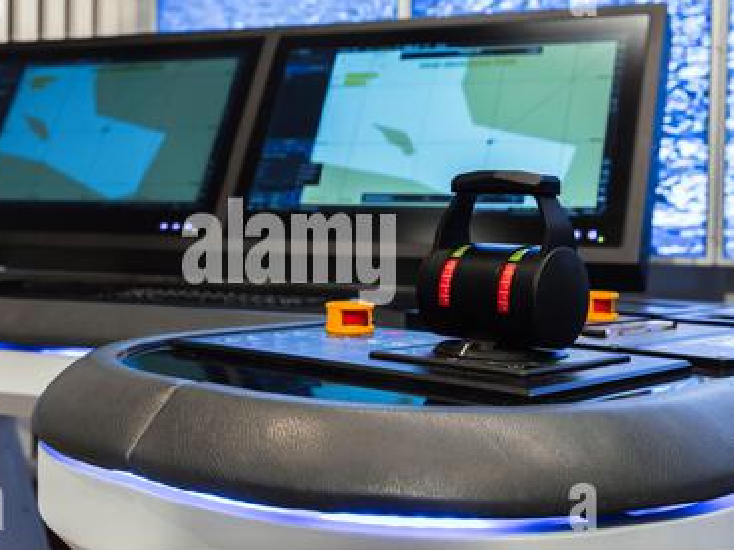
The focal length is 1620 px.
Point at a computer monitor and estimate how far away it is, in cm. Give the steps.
Location: (469, 121)
Edges: (260, 121), (655, 129)
Apparent span = √((655 − 260)² + (129 − 121)²) = 395 px
Actual span ≈ 57.0 cm
Distance = focal length × actual span / apparent span = 1620 × 57.0 / 395 = 233.8 cm
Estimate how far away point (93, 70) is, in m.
2.64
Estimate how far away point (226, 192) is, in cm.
242.7
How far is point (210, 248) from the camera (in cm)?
242.5
